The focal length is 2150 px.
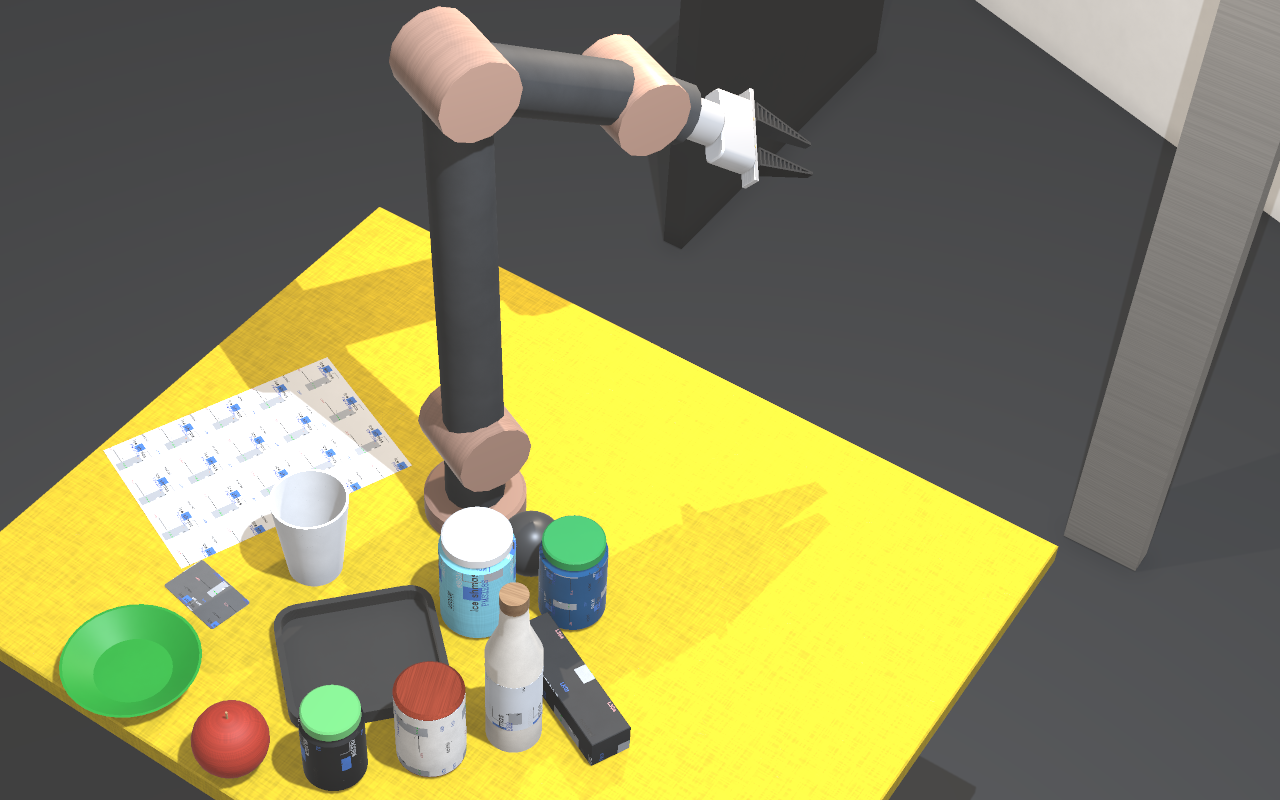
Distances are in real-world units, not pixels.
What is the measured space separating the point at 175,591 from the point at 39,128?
2166 millimetres

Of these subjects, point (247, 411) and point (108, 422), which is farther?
point (108, 422)

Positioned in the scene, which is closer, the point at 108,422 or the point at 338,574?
the point at 338,574

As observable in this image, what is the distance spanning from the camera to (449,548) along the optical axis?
2.284 meters

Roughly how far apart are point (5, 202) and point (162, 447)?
1.792 meters

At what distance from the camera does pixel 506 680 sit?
7.150ft

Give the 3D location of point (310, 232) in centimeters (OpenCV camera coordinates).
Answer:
(-63.3, -32.2, 413.3)

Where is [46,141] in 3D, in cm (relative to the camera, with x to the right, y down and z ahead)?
(-118.1, -51.4, 428.1)

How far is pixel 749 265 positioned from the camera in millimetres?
4125

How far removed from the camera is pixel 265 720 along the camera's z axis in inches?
87.84

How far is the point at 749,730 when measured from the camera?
7.560 feet

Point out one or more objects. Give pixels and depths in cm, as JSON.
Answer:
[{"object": "jar", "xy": [474, 569], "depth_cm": 228.6}]

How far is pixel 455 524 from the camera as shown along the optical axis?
2307 millimetres

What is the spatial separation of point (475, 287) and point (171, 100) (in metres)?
2.379

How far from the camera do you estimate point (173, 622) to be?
2.345 m

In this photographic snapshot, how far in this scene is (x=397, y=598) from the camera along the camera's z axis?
7.860ft

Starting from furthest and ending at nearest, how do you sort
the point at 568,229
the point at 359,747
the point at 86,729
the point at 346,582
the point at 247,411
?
the point at 568,229
the point at 86,729
the point at 247,411
the point at 346,582
the point at 359,747

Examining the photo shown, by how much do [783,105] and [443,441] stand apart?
80.87 inches
